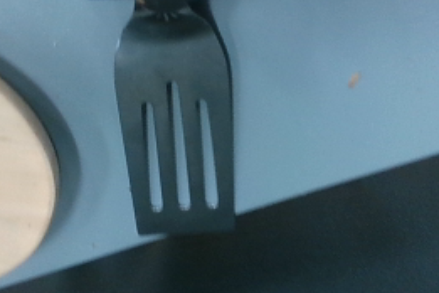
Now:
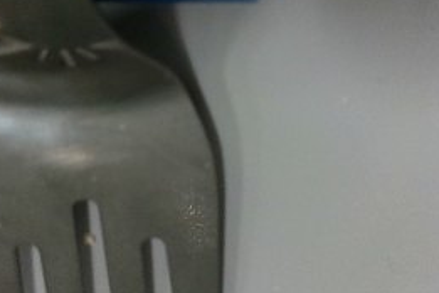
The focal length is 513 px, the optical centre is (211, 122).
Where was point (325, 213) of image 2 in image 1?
[273, 96]
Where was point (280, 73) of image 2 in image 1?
[252, 30]
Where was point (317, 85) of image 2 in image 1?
[268, 35]
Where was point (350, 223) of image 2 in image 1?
[284, 102]
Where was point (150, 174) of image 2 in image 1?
[195, 71]
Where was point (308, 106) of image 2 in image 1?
[265, 45]
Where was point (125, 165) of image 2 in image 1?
[185, 66]
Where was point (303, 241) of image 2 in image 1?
[262, 110]
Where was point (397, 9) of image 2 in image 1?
[302, 4]
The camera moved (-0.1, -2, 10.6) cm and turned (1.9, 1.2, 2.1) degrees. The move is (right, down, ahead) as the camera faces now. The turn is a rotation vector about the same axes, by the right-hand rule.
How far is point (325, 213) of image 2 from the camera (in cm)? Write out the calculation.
In image 1: (273, 96)
Lens distortion: small
Corrected for the turn = (273, 96) rotated by (-1.9, -1.2, -2.1) degrees = (261, 111)
Disparity in y = 111 - 213 = -102 px
Pixels from centre = 111 - 122 = -11 px
Depth = (focal length * move down - pixels from centre * move ahead) / disparity = (513 * (-2) - (-11) * 10.6) / (-102) = (-1026 - (-116.6)) / (-102) = -909.4 / (-102) = 8.9 cm
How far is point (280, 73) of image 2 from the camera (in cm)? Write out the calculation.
In image 1: (252, 30)
Lens distortion: small
Corrected for the turn = (252, 30) rotated by (-1.9, -1.2, -2.1) degrees = (238, 46)
Disparity in x = 238 - 280 = -42 px
Pixels from centre = 238 - 211 = 27 px
Depth = (focal length * move right - pixels from centre * move ahead) / disparity = (513 * (-0.1) - 27 * 10.6) / (-42) = (-51.3 - 286.2) / (-42) = -337.5 / (-42) = 8.0 cm
